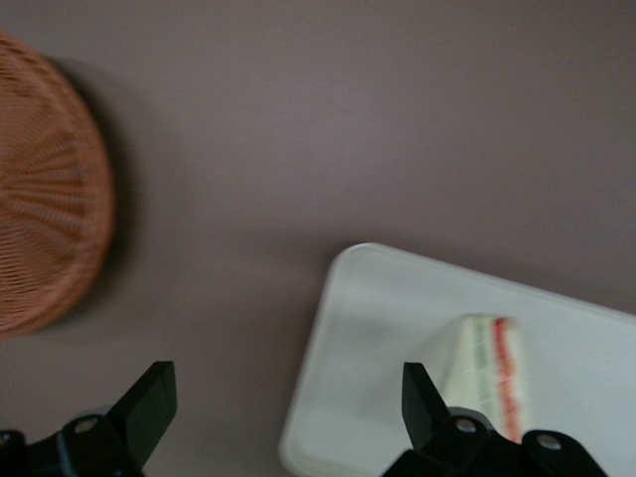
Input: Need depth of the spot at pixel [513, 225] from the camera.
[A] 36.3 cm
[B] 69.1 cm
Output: [A] 36.3 cm
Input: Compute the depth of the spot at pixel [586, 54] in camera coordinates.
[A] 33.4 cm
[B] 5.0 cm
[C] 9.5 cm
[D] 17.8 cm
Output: [A] 33.4 cm
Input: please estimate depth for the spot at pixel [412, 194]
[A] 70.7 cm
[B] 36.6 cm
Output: [B] 36.6 cm
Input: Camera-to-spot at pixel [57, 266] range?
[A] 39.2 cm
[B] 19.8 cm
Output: [A] 39.2 cm
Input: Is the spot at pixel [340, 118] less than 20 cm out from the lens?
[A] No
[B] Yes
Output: [A] No
